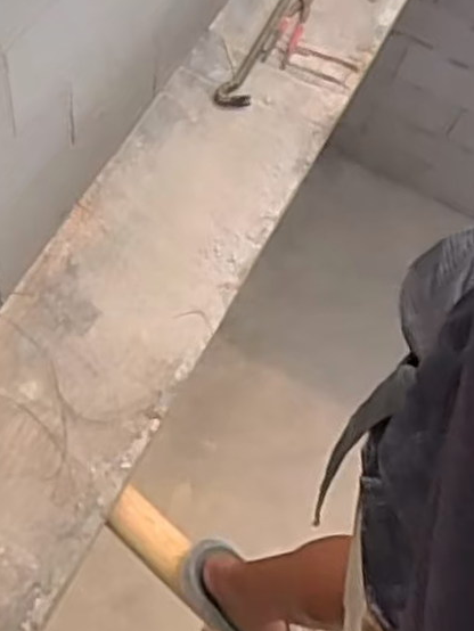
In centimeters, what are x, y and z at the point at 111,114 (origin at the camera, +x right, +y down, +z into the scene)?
(-28.3, -45.4, 182.0)

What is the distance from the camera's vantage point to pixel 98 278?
1378 mm

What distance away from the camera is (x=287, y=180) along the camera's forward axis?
150.3 centimetres

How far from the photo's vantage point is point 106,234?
1.42 m

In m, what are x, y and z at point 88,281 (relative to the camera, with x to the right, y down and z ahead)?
(-0.249, -0.056, 1.370)

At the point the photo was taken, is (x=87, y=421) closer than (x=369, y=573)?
No

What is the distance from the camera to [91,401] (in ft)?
4.20

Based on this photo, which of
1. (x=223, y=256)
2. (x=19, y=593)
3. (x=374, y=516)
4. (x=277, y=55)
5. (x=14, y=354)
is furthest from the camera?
(x=277, y=55)

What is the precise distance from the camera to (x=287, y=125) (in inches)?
61.86

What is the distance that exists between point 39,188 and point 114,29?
14.62 inches

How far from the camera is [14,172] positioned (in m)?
1.53

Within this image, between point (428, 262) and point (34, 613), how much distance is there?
2.750ft

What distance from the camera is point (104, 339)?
1.33 meters

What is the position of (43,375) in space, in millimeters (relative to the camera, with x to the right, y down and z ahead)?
(-301, 93, 1284)

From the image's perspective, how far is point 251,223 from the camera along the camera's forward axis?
1.47 meters

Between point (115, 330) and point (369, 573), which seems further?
point (115, 330)

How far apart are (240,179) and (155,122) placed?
204mm

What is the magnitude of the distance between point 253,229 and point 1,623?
74.2cm

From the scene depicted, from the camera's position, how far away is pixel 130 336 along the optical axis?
4.402ft

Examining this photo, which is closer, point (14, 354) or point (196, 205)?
point (14, 354)

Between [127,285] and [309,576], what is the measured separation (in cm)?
59.9

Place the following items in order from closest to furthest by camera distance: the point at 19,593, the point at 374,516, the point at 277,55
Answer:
the point at 374,516, the point at 19,593, the point at 277,55

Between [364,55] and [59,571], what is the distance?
115.2 centimetres
